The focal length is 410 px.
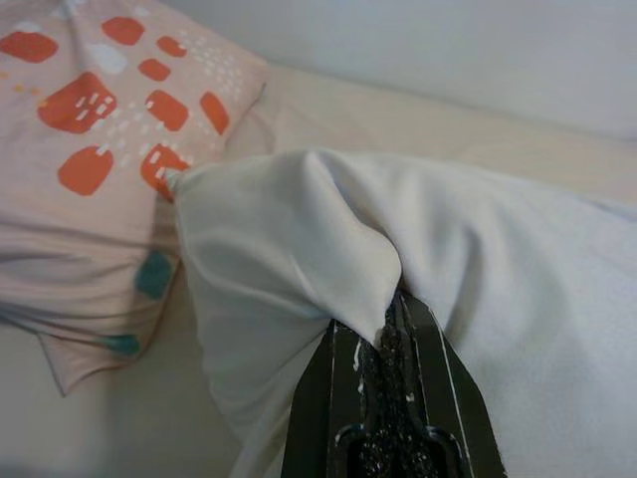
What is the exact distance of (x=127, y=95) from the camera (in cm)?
48.3

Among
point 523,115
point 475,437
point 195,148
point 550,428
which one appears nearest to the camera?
point 475,437

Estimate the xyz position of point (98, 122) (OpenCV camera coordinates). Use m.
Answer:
(-0.244, -0.131, 0.439)

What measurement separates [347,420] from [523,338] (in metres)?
0.056

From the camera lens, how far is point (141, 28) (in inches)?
22.50

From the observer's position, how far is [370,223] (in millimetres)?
110

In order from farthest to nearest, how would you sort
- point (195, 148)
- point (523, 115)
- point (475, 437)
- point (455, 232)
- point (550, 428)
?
point (523, 115) > point (195, 148) > point (455, 232) > point (550, 428) > point (475, 437)

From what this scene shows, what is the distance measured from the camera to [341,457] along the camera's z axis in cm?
6.2

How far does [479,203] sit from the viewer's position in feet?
0.398

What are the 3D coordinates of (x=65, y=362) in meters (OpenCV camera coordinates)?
(-0.261, 0.123, 0.411)

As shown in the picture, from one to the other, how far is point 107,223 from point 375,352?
0.400m

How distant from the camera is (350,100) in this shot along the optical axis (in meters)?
0.846

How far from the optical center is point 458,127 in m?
0.848

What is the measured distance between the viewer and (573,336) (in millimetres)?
102

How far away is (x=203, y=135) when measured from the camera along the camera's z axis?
1.787ft

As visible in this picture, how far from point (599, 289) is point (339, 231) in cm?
8.0

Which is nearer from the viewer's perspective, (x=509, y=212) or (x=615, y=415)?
(x=615, y=415)

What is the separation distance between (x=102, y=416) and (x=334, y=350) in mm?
403

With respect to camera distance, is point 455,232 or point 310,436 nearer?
point 310,436

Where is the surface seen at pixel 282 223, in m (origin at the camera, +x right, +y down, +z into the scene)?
(-0.011, -0.006, 0.121)

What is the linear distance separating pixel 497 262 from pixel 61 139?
1.470ft

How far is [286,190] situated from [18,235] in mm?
360

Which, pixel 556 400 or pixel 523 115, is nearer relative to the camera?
pixel 556 400
